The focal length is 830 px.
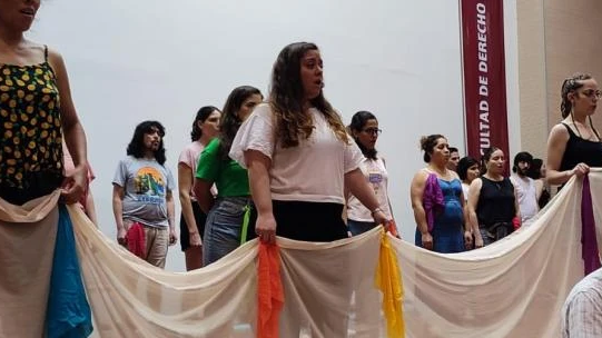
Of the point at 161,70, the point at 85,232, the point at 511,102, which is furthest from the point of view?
the point at 511,102

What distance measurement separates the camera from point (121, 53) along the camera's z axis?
6.00 m

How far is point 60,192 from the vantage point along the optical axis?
8.19 feet

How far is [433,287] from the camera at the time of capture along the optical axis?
3330mm

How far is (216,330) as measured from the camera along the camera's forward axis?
2754 mm

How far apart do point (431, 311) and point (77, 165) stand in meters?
1.52

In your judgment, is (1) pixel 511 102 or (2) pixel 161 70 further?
(1) pixel 511 102

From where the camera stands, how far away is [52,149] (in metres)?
2.52

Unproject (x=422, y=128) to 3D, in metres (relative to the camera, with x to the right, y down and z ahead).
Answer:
(1.09, -0.36, 7.41)

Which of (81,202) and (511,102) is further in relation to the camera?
(511,102)

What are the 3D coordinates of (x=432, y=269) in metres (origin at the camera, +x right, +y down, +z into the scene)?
(0.53, 0.41, 3.34)

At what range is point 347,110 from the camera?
699cm

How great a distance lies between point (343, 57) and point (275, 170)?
4213 millimetres

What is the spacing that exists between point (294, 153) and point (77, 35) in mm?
3393

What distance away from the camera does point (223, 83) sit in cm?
641

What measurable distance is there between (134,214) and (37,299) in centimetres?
252

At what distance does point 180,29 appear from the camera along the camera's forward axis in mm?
6275

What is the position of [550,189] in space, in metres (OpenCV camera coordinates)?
(2.18, 0.18, 7.13)

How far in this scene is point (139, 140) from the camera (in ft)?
16.6

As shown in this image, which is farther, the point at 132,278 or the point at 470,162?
the point at 470,162

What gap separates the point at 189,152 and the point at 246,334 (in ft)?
6.45

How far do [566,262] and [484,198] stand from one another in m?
2.17

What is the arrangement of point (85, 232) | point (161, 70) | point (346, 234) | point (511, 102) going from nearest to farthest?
point (85, 232) → point (346, 234) → point (161, 70) → point (511, 102)
